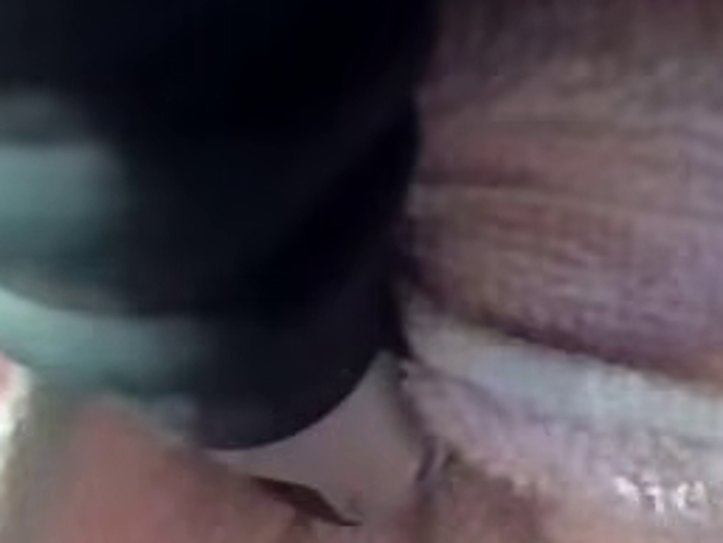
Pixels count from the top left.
**If you stretched a string from point <713, 116> straight to point <656, 147>, how long would it be?**
0.6 centimeters

**If you stretched a string from point <611, 535> straight to point <431, 451>, how long would it be?
1: 0.4 centimeters
2: 2.0 centimeters
3: 0.2 centimeters
4: 0.9 centimeters**
2

**If you stretched a string from point <296, 302> straight to point <74, 319>, how long would it be?
1: 1.6 centimeters
2: 3.0 centimeters**
1

**Estimate the distance between the camera and point <296, 302>.
1: 9.9 centimeters
2: 6.5 centimeters
3: 4.3 centimeters**
2

**Is point <74, 319> at a shallower depth than point <431, 451>?
1: No
2: Yes**
2

**Range to point <656, 147>?
1: 2.9 centimeters
2: 8.0 centimeters
3: 4.8 centimeters
4: 1.8 centimeters**
2

